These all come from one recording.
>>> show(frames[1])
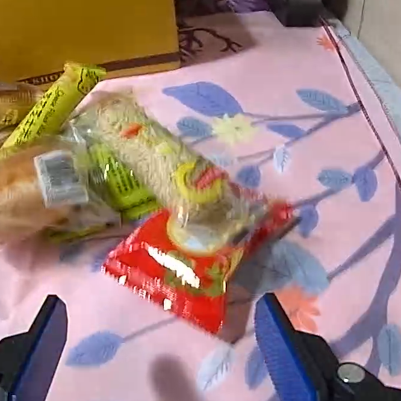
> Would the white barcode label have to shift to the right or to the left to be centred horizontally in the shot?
right
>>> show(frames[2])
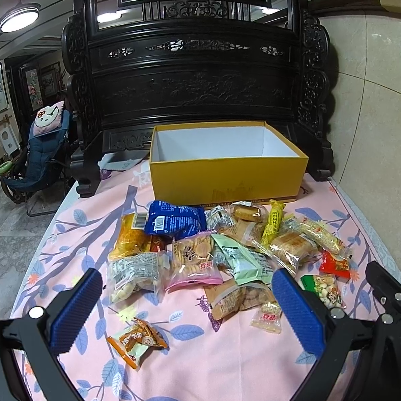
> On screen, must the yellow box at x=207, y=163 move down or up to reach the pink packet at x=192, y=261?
down
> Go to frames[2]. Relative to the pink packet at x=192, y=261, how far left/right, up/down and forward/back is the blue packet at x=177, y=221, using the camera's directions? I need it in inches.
left: 1 inch; up: 2 inches; forward: 2 inches
